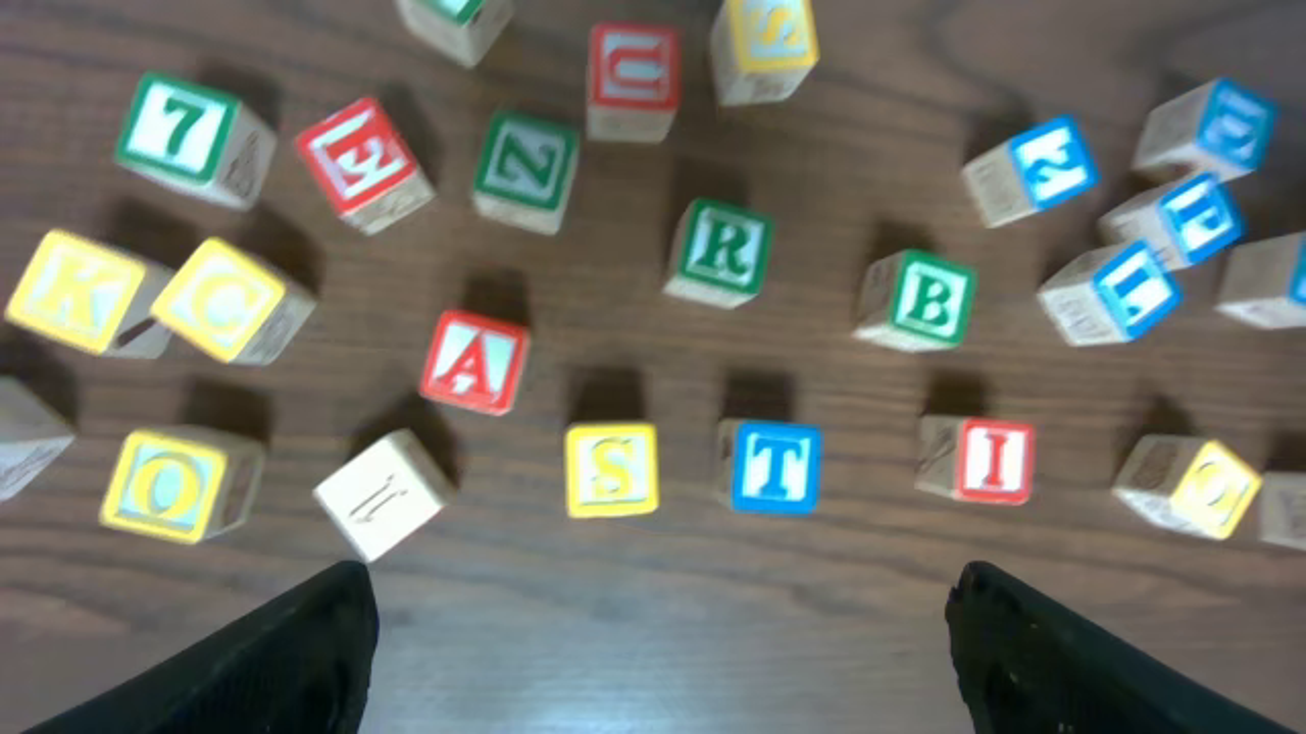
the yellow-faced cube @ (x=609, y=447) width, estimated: 3 centimeters
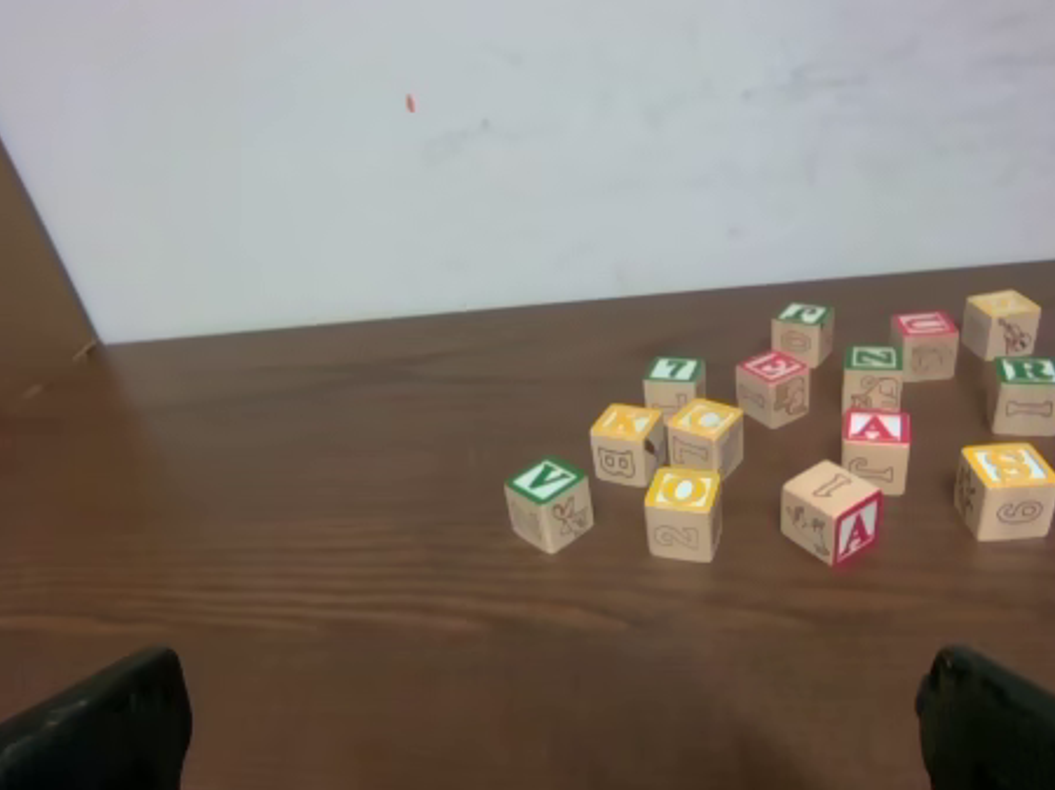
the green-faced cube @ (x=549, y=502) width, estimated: 4 centimeters
